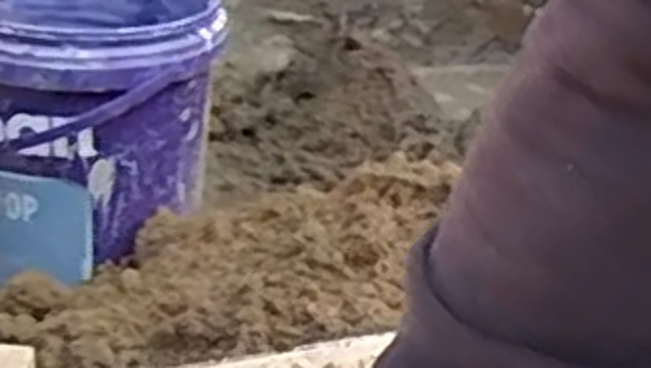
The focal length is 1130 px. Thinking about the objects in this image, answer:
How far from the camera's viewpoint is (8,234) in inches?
45.21

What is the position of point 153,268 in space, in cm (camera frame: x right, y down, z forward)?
(-15.8, 7.9, 105.6)

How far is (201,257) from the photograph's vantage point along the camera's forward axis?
102.5 centimetres

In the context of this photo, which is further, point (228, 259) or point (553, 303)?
point (228, 259)

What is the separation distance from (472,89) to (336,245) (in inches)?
44.24

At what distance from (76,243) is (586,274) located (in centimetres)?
96.3

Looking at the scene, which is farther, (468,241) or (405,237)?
(405,237)

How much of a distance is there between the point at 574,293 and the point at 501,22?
70.53 inches

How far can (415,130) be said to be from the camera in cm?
160.0

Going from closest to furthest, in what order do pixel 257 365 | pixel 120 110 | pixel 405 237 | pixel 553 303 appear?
pixel 553 303
pixel 257 365
pixel 405 237
pixel 120 110

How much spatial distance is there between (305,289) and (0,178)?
0.382m

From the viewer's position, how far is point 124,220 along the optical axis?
3.814 feet

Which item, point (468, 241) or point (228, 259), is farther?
point (228, 259)

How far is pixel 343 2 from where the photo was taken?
184.3 cm

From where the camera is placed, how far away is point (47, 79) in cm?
105.2

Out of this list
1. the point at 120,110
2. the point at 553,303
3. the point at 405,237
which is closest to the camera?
the point at 553,303

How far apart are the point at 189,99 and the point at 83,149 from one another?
0.122 m

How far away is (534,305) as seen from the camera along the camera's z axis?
0.246m

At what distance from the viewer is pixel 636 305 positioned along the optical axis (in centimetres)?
24.6

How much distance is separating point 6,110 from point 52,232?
14.0cm

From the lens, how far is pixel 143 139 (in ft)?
3.720

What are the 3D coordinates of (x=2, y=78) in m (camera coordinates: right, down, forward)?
(-0.290, -0.095, 1.045)

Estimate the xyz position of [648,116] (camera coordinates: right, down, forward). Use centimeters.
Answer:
(7.0, -1.5, 24.2)
